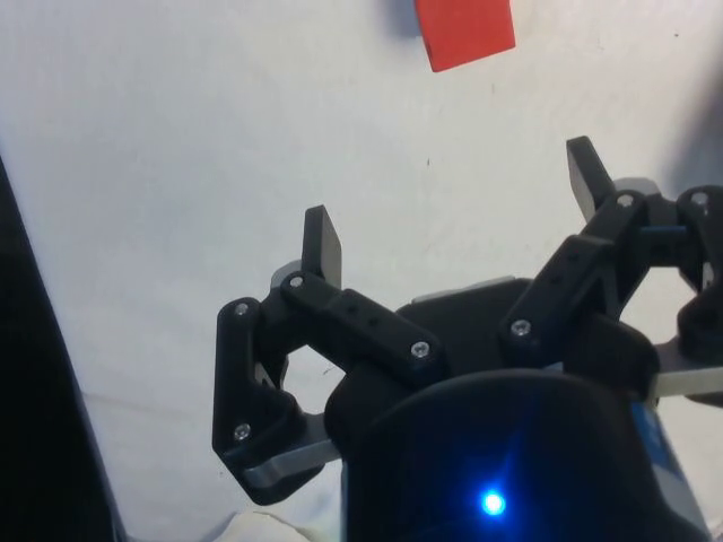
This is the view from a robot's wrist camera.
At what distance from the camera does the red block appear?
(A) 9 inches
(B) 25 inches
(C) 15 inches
(C) 15 inches
